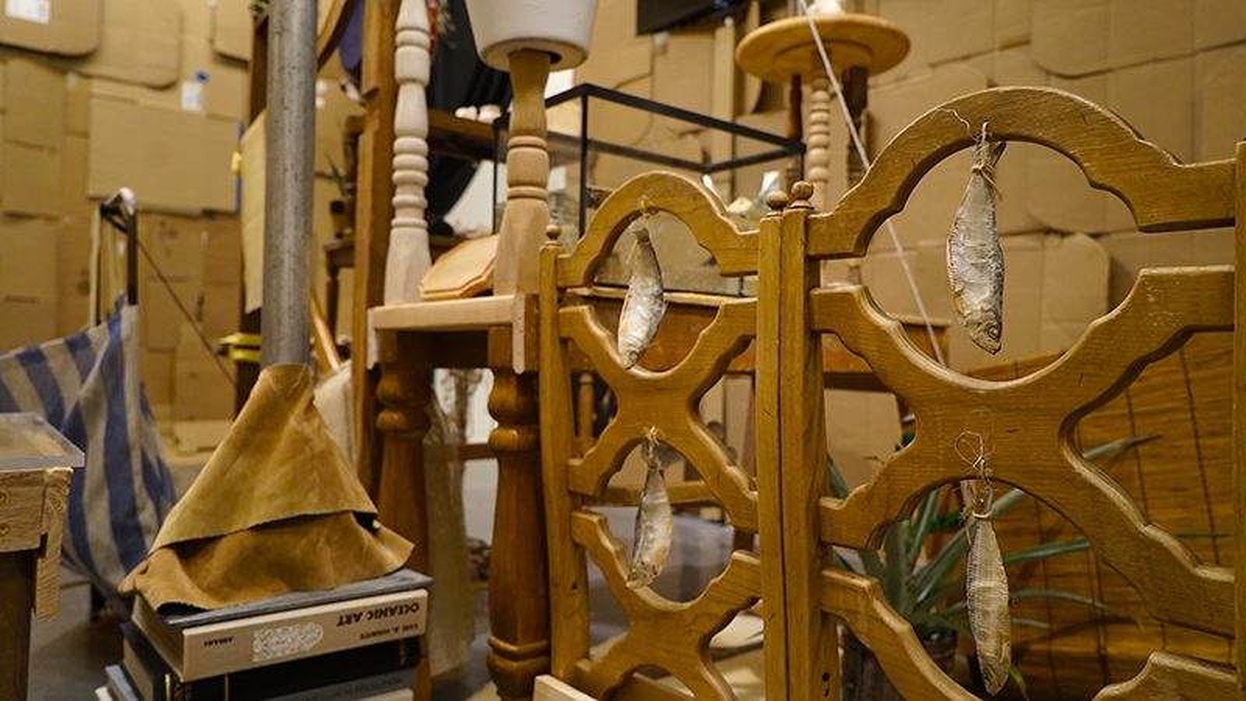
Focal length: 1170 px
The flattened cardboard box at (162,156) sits 4.3 m from the camera.
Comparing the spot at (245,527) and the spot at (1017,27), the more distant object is the spot at (1017,27).
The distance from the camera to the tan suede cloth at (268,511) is 1.6 m.
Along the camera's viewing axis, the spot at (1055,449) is 1.2 m out.
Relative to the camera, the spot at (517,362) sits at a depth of 1.7 m.
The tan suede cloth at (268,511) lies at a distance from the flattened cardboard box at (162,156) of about 3.1 m.
